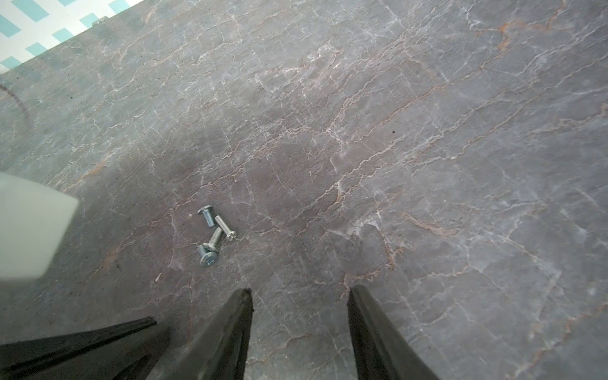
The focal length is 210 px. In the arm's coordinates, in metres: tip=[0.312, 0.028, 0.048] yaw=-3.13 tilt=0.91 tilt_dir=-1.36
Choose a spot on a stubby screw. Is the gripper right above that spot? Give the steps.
Stubby screw: at (231, 234)
Spot straight below the gripper: (316, 300)
Error right in the image ≈ -0.063 m
Error up in the image ≈ 0.040 m
Image right, in the arm's axes = (cos(yaw), sin(yaw)) = (cos(-3.13), sin(-3.13)) = (-1.000, -0.012)
Image up, in the arm's axes = (-sin(yaw), cos(yaw)) = (0.012, -1.000)
Move = error right × image right + error up × image up = -0.063 × (-1.000, -0.012) + 0.040 × (0.012, -1.000) = (0.063, -0.039) m
Target = tip + move = (0.312, 0.028) + (0.063, -0.039) = (0.375, -0.011) m
Distance to move = √(0.063² + (-0.039)²) = 0.074 m
Lined up (within 0.02 m)? 0.074 ≥ 0.02, so no
